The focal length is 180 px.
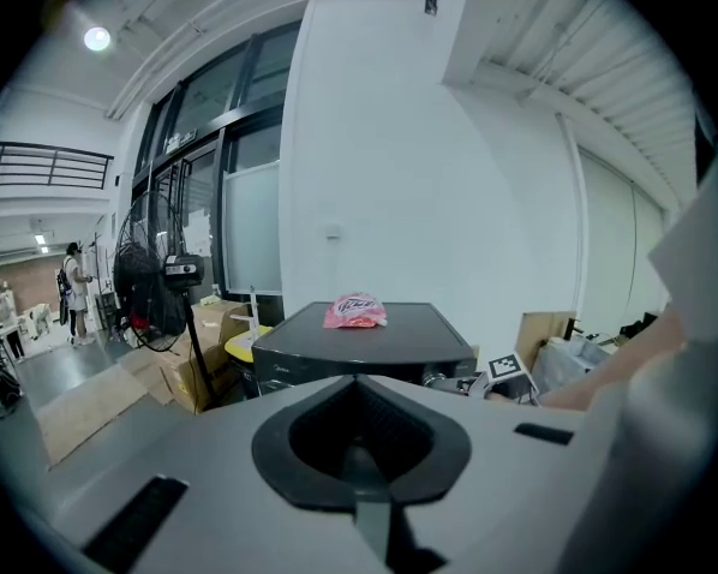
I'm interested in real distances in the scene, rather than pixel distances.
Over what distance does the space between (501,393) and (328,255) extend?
3.588 feet

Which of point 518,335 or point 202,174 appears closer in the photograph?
point 518,335

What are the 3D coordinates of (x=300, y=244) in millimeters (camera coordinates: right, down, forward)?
(-391, -289, 1170)

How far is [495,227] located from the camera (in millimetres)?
973

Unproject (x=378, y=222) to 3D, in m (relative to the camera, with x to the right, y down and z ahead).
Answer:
(0.122, -0.396, 1.077)

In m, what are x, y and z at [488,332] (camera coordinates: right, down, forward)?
(0.905, 0.312, 1.095)

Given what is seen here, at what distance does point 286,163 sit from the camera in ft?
3.47

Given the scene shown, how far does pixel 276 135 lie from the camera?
138.8 cm

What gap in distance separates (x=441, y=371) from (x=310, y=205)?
1.16m

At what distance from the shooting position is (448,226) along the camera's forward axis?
3.346 ft

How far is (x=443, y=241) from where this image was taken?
104.2 centimetres

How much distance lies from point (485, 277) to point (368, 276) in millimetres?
771

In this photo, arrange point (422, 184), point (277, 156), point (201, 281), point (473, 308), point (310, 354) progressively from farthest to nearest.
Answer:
point (277, 156) > point (473, 308) > point (422, 184) > point (201, 281) > point (310, 354)

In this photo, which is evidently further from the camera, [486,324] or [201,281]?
[486,324]

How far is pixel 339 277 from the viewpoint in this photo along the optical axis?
117.7 centimetres

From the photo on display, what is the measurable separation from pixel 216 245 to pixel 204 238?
11.80 inches

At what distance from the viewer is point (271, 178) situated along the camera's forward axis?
1.43 m

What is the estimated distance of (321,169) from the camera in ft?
3.47

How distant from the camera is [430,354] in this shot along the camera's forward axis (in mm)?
398

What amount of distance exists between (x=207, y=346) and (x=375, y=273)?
131.9cm

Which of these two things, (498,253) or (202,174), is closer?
(498,253)

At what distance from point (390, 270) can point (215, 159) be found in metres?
2.14

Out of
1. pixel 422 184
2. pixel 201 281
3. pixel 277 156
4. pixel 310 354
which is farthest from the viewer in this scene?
pixel 277 156
